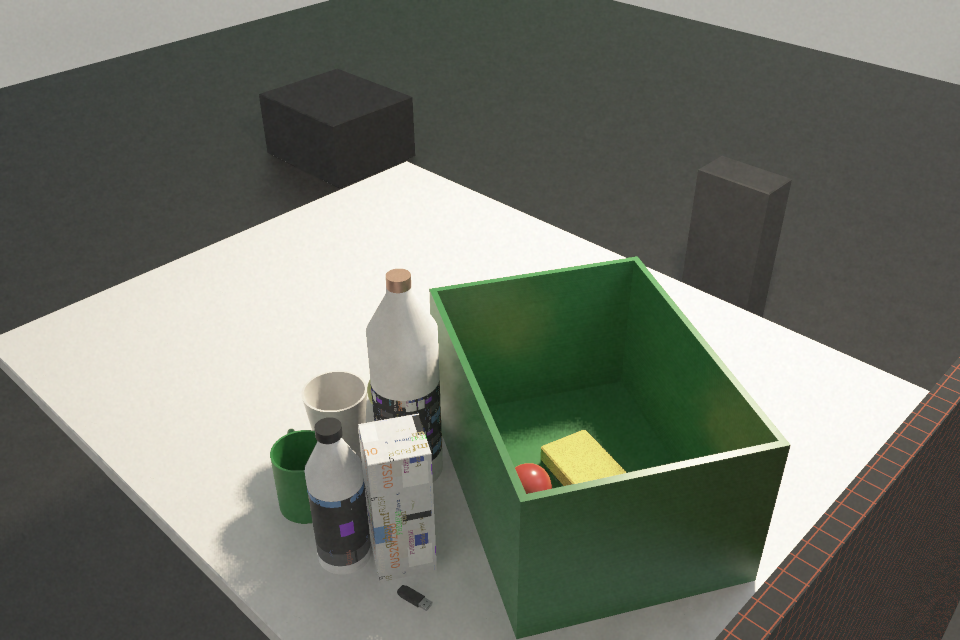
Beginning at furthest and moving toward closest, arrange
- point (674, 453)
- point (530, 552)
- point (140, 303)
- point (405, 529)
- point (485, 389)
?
point (140, 303) > point (485, 389) > point (674, 453) > point (405, 529) > point (530, 552)

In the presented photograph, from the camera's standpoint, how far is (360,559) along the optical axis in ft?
3.60

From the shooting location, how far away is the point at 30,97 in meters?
4.78

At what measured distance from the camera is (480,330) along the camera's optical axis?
1.26 meters

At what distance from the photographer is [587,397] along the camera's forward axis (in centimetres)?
136.4

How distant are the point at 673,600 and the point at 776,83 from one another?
4373 mm

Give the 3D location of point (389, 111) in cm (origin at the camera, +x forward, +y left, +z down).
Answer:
(393.9, 39.2, -90.2)

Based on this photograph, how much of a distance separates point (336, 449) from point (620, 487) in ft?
1.03

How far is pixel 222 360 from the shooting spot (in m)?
1.45

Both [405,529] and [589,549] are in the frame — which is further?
[405,529]

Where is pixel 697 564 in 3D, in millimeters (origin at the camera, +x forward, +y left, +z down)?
(1039, -248, 279)

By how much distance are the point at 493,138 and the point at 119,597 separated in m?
2.80

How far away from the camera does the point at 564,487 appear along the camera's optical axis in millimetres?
914

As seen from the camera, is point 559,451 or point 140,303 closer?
point 559,451

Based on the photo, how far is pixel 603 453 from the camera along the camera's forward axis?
1222 millimetres

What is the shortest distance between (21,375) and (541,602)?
3.001ft

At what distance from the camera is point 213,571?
110.6 cm
